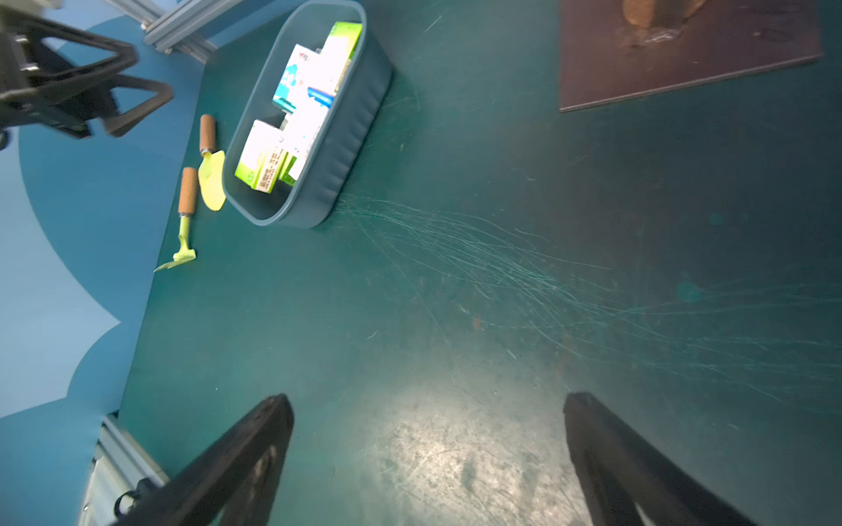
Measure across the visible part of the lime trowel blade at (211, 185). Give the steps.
Physical size ≈ 9.3 cm
Endpoints: (211, 154), (212, 210)
Size in the image = sqrt((212 - 211)^2 + (210 - 154)^2) = 56 px
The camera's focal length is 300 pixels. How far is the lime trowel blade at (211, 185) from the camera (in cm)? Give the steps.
Distance = focal length * physical size / size in the image = 300 * 9.3 / 56 = 49.8 cm
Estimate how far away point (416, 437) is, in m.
0.257
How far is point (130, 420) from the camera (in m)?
0.517
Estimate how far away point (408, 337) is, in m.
0.278
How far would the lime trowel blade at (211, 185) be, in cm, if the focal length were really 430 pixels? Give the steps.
Distance = focal length * physical size / size in the image = 430 * 9.3 / 56 = 71.4 cm
